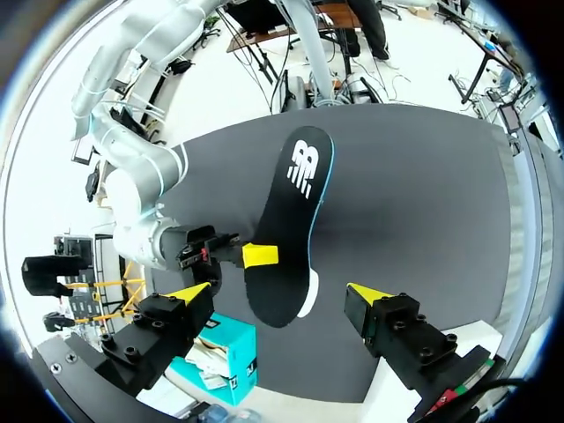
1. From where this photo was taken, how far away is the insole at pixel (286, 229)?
8.3 in.
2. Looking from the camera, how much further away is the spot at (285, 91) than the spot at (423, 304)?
20.2 in.
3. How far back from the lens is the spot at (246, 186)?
22.2 in.
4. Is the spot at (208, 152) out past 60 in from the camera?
No.
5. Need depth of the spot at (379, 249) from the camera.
16.3 in.
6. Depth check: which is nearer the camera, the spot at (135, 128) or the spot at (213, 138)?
The spot at (213, 138).
